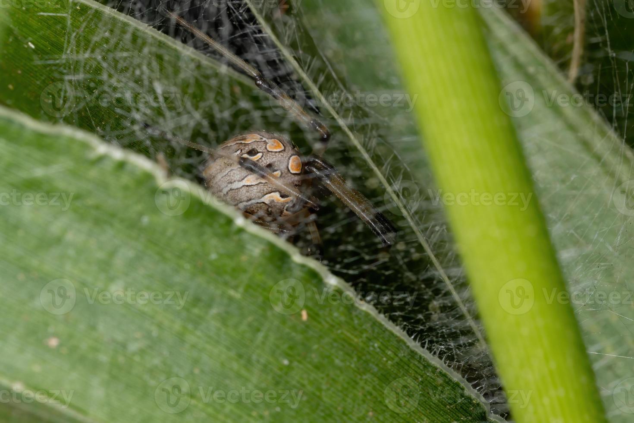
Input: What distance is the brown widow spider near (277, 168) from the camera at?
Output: about 2.5 in
